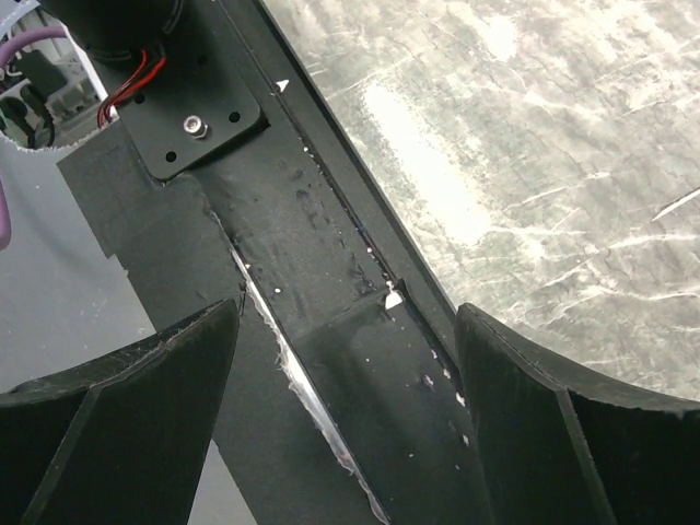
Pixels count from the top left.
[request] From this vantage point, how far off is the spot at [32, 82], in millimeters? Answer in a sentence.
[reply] I'd say 736 mm.
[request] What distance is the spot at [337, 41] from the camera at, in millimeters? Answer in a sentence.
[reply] The camera is 241 mm from the spot at [337, 41].
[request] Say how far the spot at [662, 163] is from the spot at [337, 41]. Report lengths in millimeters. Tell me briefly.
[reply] 183 mm
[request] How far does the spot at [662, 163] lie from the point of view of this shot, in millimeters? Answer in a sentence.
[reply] It's about 213 mm away.
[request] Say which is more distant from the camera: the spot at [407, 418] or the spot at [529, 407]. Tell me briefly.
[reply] Looks like the spot at [407, 418].
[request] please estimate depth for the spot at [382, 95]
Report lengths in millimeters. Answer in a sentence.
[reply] I'd say 234 mm.
